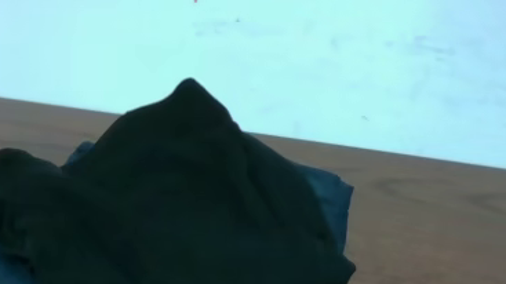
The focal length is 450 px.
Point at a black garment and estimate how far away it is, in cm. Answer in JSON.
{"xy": [170, 232], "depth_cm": 26.6}
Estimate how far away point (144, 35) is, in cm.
57.1
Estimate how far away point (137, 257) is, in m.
0.243
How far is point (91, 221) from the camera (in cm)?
24.8
